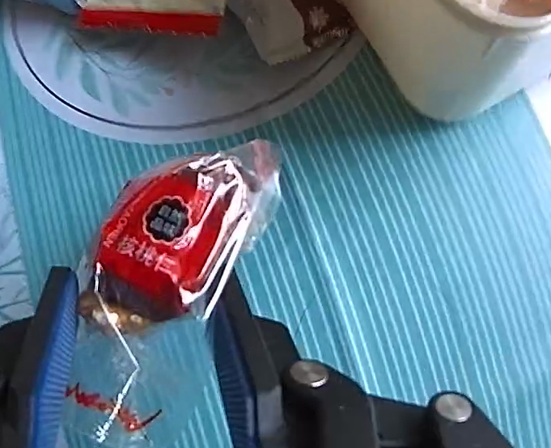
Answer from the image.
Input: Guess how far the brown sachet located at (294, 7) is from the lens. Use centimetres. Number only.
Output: 19.5
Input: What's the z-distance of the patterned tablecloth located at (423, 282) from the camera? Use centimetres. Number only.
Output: 18.7
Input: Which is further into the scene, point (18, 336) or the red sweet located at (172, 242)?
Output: red sweet located at (172, 242)
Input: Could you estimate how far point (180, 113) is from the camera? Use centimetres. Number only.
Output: 20.6
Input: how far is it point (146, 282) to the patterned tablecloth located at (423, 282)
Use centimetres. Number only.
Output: 12.2
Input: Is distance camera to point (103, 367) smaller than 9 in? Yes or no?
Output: Yes.
